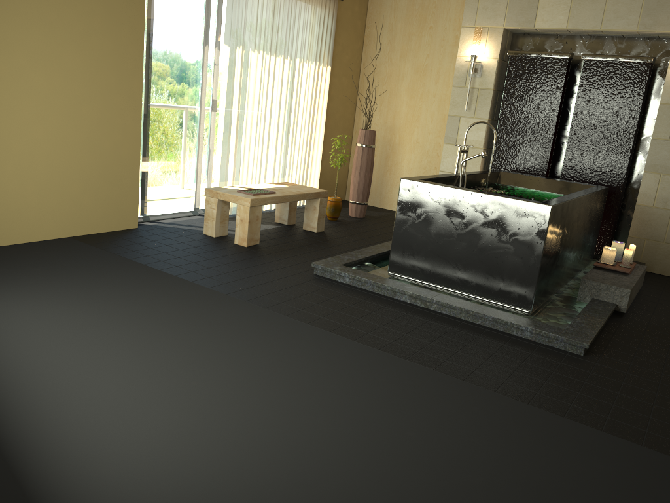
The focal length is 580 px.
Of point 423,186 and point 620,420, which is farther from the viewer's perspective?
point 423,186

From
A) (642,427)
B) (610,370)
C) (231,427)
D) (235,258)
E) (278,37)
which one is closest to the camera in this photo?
(231,427)

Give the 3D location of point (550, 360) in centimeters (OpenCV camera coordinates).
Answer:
(116, 64, 313)

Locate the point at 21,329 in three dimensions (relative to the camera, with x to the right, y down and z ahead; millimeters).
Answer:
(-1504, 414, 2781)

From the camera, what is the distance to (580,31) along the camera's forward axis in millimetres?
5625

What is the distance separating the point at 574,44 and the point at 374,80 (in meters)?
2.34

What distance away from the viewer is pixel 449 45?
6604 millimetres

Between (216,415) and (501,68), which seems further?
(501,68)

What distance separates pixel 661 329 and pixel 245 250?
9.97ft

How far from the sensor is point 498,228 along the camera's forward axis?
150 inches

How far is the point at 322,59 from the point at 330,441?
5.21m

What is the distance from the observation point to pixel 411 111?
22.8 ft

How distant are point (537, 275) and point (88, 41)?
3547mm

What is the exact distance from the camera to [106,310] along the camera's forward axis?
123 inches

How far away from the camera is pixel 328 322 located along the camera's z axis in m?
3.31

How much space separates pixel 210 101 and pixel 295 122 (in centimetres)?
108

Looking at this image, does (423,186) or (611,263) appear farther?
(611,263)

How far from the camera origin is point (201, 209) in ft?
19.0

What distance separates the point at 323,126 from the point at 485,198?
3.39m

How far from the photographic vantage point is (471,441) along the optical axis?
2.25 meters

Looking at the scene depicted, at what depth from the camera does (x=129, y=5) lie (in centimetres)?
443

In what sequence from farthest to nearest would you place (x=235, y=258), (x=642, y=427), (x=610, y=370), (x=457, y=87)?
1. (x=457, y=87)
2. (x=235, y=258)
3. (x=610, y=370)
4. (x=642, y=427)

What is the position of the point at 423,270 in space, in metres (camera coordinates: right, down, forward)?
(0.63, 0.20, 4.15)
